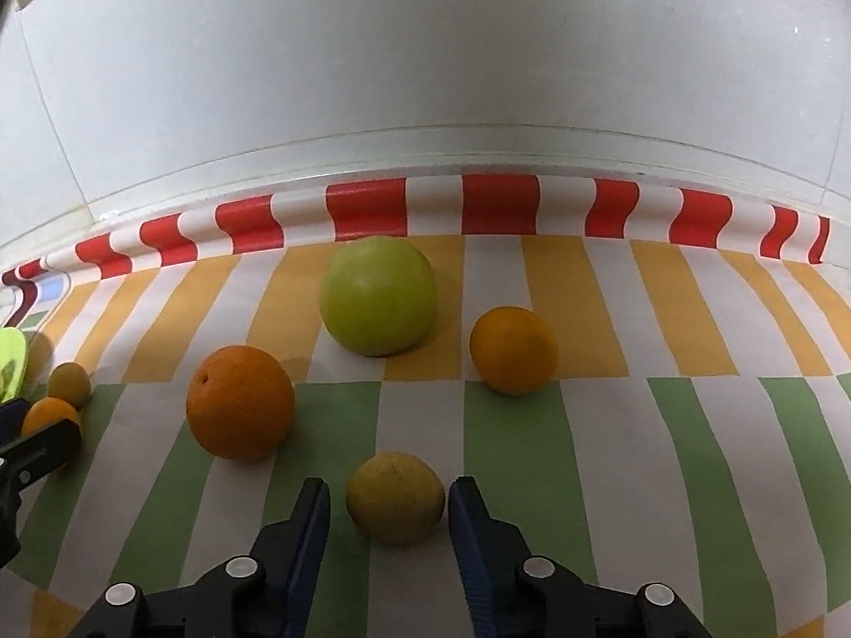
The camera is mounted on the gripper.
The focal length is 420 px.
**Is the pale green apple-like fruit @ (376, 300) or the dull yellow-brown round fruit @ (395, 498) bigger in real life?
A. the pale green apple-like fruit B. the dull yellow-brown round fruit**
A. the pale green apple-like fruit

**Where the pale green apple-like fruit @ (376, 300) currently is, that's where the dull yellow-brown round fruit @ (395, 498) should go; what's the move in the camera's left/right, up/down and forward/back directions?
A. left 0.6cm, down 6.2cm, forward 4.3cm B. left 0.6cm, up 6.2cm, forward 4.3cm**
B. left 0.6cm, up 6.2cm, forward 4.3cm

